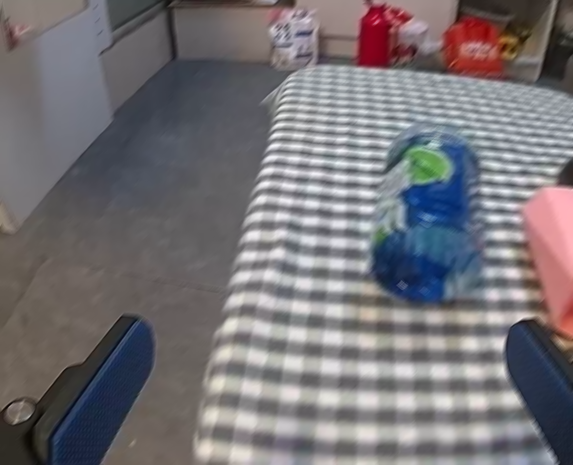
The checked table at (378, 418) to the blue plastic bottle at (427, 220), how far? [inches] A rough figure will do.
4 in

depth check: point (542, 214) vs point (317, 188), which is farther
point (317, 188)

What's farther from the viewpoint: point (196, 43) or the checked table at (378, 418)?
point (196, 43)

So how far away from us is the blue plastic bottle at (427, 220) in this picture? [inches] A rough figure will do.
9 in

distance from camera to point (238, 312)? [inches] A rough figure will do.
10 in

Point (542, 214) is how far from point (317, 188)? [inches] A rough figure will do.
7 in

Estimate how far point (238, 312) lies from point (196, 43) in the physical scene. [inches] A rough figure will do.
73 in

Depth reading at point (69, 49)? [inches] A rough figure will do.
44 in

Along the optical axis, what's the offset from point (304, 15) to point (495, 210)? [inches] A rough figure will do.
-52 in

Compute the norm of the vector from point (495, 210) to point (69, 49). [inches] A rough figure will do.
51 in

